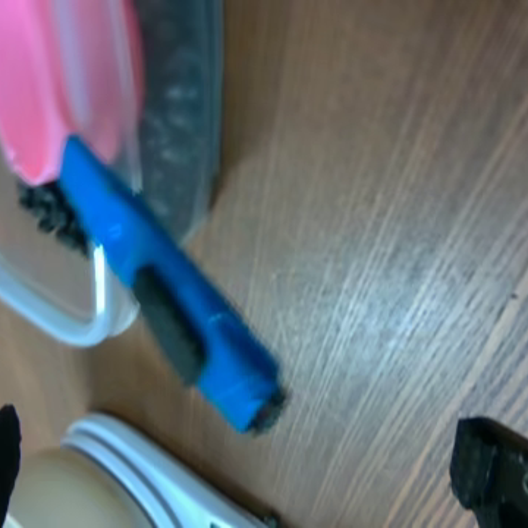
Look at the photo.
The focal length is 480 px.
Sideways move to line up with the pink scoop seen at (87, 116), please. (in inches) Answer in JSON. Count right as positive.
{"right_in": -1.6}

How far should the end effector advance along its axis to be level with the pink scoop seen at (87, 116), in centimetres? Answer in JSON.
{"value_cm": 5.3}

